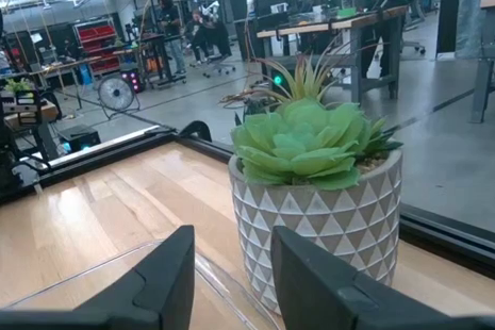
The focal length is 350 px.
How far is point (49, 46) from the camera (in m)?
3.89
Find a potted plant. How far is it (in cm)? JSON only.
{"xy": [314, 164], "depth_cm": 21.1}
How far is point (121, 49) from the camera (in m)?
4.22
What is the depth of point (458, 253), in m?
0.31
